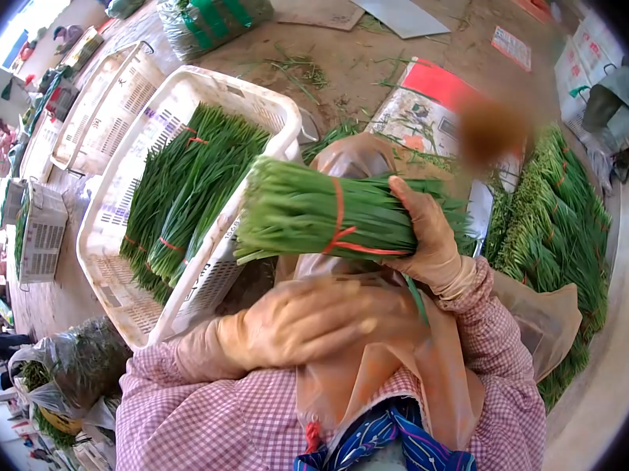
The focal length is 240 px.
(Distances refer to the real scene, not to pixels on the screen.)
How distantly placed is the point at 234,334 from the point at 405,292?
23.7 cm

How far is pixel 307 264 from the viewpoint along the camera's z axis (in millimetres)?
365

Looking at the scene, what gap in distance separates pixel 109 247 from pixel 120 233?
73mm

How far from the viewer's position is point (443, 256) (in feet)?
0.856

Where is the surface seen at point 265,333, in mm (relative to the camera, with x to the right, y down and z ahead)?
(-45, 93, 211)

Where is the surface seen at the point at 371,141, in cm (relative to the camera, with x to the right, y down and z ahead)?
(8.3, -13.5, 32.4)

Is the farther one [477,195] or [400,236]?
[477,195]

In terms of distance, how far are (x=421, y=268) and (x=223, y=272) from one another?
495 mm

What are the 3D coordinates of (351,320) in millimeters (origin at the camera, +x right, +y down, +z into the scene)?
(34, 77, 210)

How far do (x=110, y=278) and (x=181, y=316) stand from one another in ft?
1.078

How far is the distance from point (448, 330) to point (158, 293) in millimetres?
728

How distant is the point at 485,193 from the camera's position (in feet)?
2.161

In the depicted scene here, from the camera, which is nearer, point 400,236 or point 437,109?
point 400,236

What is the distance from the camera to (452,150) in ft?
2.309

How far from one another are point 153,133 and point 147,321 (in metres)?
0.551

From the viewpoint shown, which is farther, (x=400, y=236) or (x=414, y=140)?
(x=414, y=140)

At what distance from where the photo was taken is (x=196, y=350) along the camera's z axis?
0.753 feet

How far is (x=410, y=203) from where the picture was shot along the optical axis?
25.1 centimetres

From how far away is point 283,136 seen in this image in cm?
40.7

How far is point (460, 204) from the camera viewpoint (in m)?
0.364

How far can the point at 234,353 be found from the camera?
9.19 inches
